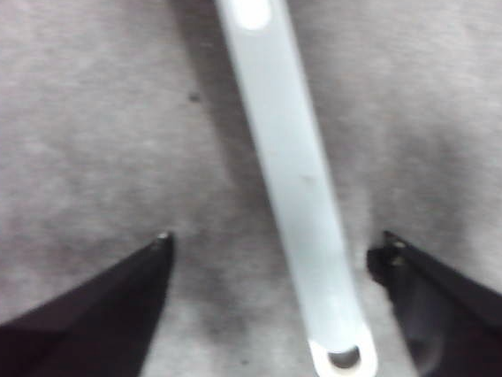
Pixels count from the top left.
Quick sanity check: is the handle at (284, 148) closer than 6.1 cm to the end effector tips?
yep
